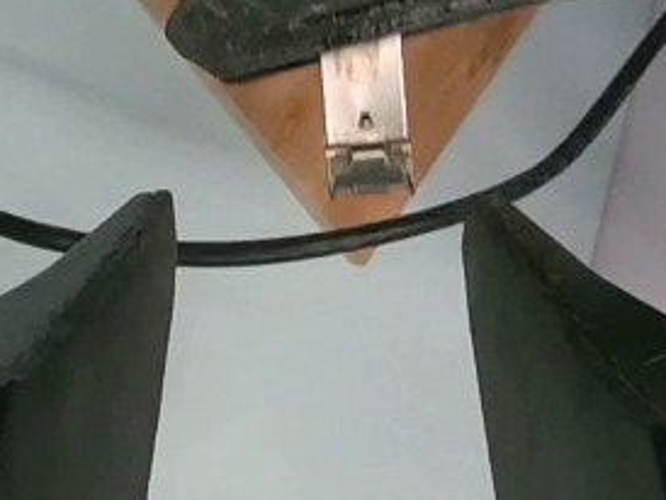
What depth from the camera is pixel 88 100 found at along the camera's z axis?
0.409 metres

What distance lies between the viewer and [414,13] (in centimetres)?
15.4

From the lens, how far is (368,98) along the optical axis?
0.160 metres

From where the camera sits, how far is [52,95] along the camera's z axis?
0.403 metres

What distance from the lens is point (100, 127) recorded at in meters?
0.411

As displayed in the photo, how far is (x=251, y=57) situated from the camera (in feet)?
0.523

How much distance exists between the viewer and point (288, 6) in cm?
15.7
